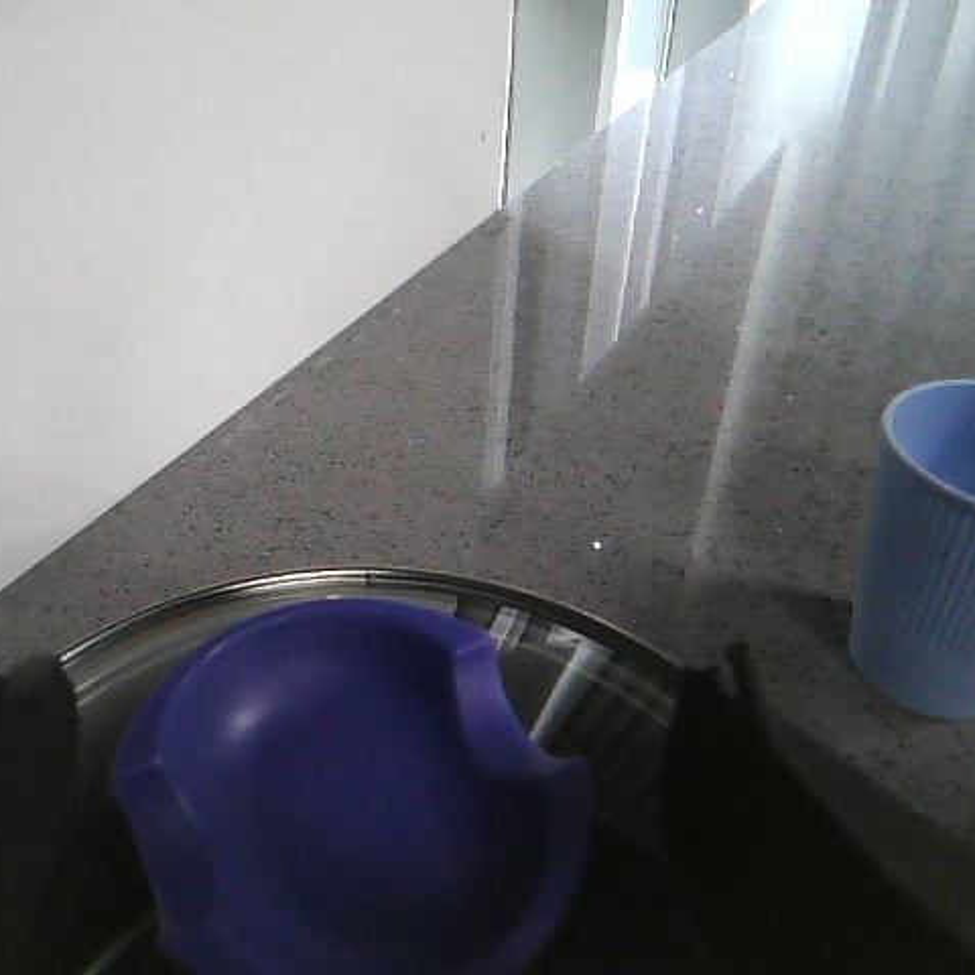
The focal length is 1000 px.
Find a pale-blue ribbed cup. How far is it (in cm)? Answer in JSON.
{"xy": [937, 630], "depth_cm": 34.9}
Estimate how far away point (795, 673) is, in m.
0.40
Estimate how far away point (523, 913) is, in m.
0.12
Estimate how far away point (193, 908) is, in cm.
12.0
